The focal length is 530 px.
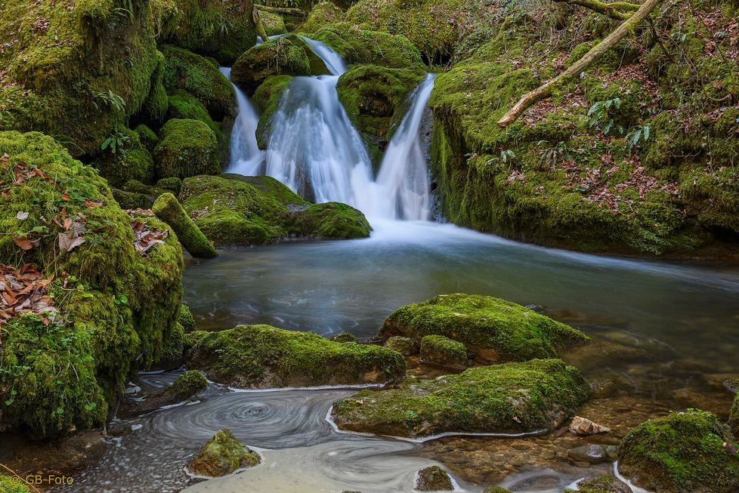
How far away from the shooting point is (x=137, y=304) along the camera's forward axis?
3.51 m

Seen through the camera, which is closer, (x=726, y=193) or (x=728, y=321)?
(x=728, y=321)

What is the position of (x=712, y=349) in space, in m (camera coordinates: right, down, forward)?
(3.44, 1.03, 5.28)

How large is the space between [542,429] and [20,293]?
3340mm

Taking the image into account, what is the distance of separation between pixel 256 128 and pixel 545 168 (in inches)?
403

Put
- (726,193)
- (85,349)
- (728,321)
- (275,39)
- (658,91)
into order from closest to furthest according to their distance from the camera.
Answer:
(85,349) → (728,321) → (726,193) → (658,91) → (275,39)

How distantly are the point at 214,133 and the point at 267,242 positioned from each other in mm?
6402

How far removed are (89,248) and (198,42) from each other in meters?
17.7

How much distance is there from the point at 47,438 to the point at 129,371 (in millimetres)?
774

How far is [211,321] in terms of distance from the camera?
622 centimetres

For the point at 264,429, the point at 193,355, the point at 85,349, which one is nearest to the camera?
the point at 85,349

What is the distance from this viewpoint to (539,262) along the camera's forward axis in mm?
9763

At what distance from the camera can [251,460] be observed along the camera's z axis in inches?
119

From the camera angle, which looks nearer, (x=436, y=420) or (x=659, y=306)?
(x=436, y=420)

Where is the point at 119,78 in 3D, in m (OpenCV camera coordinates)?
(-5.51, -3.71, 11.64)

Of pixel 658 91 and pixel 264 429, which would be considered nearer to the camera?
pixel 264 429

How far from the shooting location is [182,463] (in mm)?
3010

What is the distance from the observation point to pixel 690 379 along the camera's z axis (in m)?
4.47

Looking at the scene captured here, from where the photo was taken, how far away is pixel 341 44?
71.4ft

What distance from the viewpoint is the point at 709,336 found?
574cm

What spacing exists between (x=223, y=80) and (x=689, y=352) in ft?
54.0

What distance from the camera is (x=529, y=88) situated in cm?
1175

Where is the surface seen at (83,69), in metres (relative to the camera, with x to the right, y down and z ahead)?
(-5.79, -3.60, 10.72)
